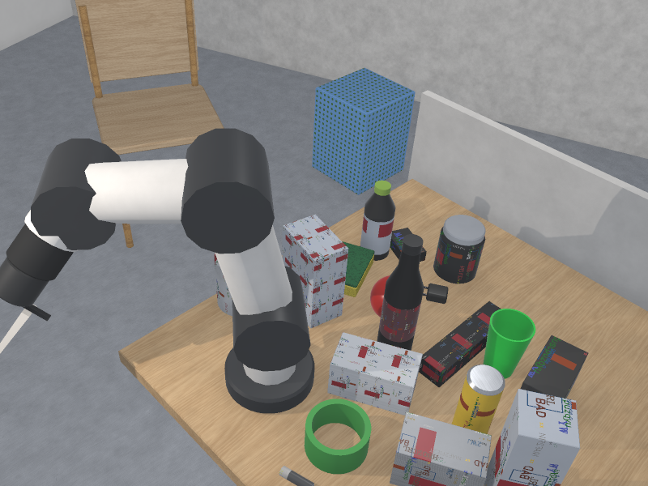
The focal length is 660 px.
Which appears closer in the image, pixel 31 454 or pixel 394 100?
pixel 31 454

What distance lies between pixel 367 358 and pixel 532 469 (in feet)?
0.965

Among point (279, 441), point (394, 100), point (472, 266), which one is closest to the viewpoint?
point (279, 441)

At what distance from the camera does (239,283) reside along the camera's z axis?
2.826 ft

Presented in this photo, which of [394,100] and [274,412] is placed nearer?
[274,412]

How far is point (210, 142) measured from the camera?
797mm

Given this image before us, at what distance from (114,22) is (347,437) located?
1997mm

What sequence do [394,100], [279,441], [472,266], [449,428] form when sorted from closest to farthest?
[449,428] < [279,441] < [472,266] < [394,100]

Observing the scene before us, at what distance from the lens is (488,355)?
105.9 centimetres

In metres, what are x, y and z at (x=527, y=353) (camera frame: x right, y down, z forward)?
(0.347, 0.188, 1.122)

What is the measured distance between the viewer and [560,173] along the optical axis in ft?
4.008

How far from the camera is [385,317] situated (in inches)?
41.64

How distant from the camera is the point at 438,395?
3.429 feet

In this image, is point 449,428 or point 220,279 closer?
point 449,428

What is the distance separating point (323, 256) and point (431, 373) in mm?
255

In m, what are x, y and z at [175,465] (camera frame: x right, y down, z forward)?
(-0.428, 0.641, 1.901)

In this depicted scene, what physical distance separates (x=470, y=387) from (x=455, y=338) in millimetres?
195

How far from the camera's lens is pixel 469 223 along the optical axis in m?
1.208

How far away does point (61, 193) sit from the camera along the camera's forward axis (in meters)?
0.837

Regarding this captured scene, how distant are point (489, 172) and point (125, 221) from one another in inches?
30.42

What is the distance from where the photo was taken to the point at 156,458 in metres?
1.916

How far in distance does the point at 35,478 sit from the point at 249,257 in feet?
4.591

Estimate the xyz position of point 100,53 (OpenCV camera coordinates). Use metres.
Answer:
(-0.844, -0.716, 2.485)
